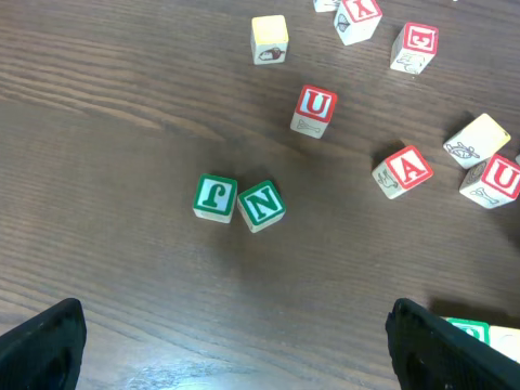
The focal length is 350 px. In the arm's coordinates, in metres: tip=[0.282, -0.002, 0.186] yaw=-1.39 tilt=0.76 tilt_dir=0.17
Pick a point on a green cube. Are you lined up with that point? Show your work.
Green cube: at (260, 205)
Spot straight below the gripper: (228, 310)
Error right in the picture: about 0.025 m
Error up in the picture: about 0.079 m
Picture right, in the arm's axes = (cos(yaw), sin(yaw)) = (cos(-1.39), sin(-1.39)) = (0.180, -0.984)
Picture up, in the arm's axes = (-sin(yaw), cos(yaw)) = (0.984, 0.180)
Move = error right * picture right + error up * picture up = 0.025 * (0.180, -0.984) + 0.079 * (0.984, 0.180) = (0.082, -0.010) m
Goal = tip + move = (0.282, -0.002) + (0.082, -0.010) = (0.364, -0.012) m
Distance to move = sqrt(0.082^2 + (-0.010)^2) = 0.083 m
Lined up (within 0.02 m)? 0.083 >= 0.02, so no
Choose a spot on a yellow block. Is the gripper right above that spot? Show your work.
Yellow block: at (270, 31)
Spot straight below the gripper: (228, 310)
Error right in the picture: about 0.035 m
Error up in the picture: about 0.240 m
Picture right, in the arm's axes = (cos(yaw), sin(yaw)) = (cos(-1.39), sin(-1.39)) = (0.180, -0.984)
Picture up, in the arm's axes = (-sin(yaw), cos(yaw)) = (0.984, 0.180)
Move = error right * picture right + error up * picture up = 0.035 * (0.180, -0.984) + 0.240 * (0.984, 0.180) = (0.242, 0.009) m
Goal = tip + move = (0.282, -0.002) + (0.242, 0.009) = (0.524, 0.007) m
Distance to move = sqrt(0.242^2 + 0.009^2) = 0.242 m
Lined up (within 0.02 m)? 0.242 >= 0.02, so no
